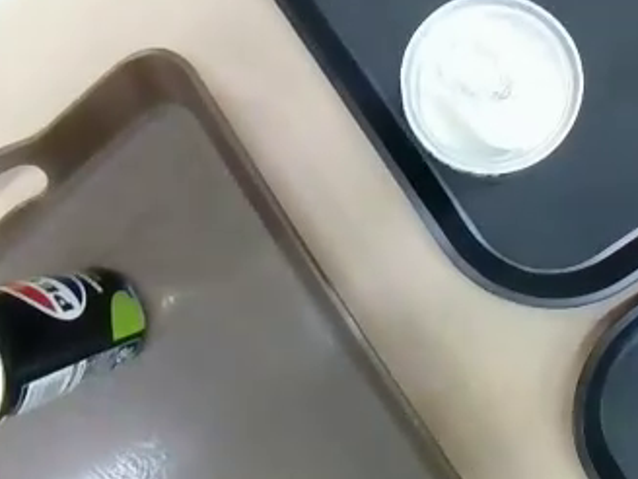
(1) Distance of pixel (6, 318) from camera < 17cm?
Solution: No
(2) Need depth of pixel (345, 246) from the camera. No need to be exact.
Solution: Roughly 32cm
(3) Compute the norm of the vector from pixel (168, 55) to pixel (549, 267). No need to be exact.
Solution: Roughly 20cm
